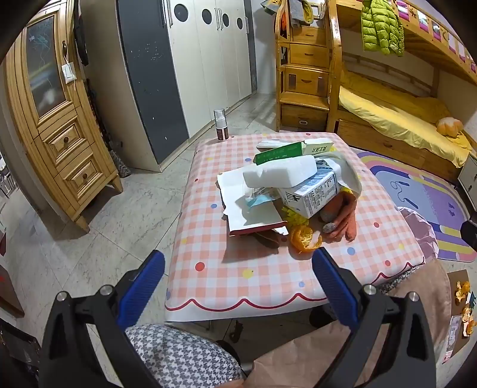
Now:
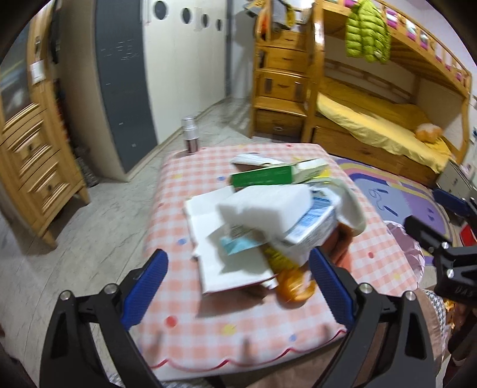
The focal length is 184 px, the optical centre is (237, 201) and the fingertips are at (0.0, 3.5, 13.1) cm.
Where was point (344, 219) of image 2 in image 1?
[344, 183]
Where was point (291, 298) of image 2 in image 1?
[301, 250]
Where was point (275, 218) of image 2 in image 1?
[285, 175]
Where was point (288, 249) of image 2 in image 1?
[297, 205]
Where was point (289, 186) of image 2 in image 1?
[299, 157]
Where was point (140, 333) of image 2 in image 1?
[171, 280]
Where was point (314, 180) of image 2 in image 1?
[320, 154]
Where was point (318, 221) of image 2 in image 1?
[321, 181]
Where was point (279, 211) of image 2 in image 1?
[287, 169]
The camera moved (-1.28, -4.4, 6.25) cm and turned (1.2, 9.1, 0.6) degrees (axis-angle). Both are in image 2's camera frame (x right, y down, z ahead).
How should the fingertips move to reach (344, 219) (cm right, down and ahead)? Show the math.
Match in image 1: (344, 183)
Lens distortion: large, but it has little effect on this depth
Corrected for the turn = (344, 183) rotated by (-1.2, -9.1, -0.6) degrees = (308, 187)
Disparity in x = 308 - 344 = -36 px
Pixels from centre = 308 - 237 = 71 px
Depth = (focal length * move right - pixels from centre * move ahead) / disparity = (184 * (-1.28) - 71 * 6.25) / (-36) = (-235.52 - 443.75) / (-36) = -679.27 / (-36) = 18.9 cm
Right of the camera ~ 12.4 cm
Down from the camera ~ 2.1 cm
Offset = (right, down, depth) - fingertips = (12.4, 2.1, 18.9) - (0.0, 3.5, 13.1) = (12.4, -1.4, 5.8) cm
Between the fingers? no
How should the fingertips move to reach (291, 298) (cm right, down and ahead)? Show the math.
Match in image 1: (301, 250)
Lens distortion: too large to triangulate
Depth by eye ~ 18.7 cm
Right of the camera ~ 6.2 cm
Down from the camera ~ 11.3 cm
Offset = (right, down, depth) - fingertips = (6.2, 11.3, 18.7) - (0.0, 3.5, 13.1) = (6.2, 7.8, 5.6) cm
Between the fingers? no
